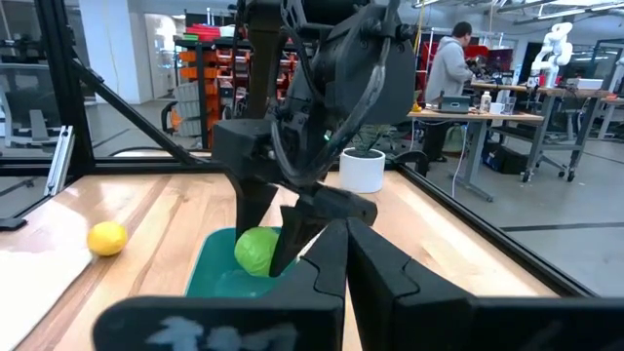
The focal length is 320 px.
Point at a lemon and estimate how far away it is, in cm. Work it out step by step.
Position in the image: (107, 238)
Edges: (107, 221), (107, 255)
Apparent size = 255 - 221 = 34 px
Actual size ≈ 4.3 cm
Distance = focal length * actual size / apparent size = 320 * 4.3 / 34 = 40.5 cm
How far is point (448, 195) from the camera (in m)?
0.612
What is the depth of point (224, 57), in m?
2.219
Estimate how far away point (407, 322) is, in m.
0.053
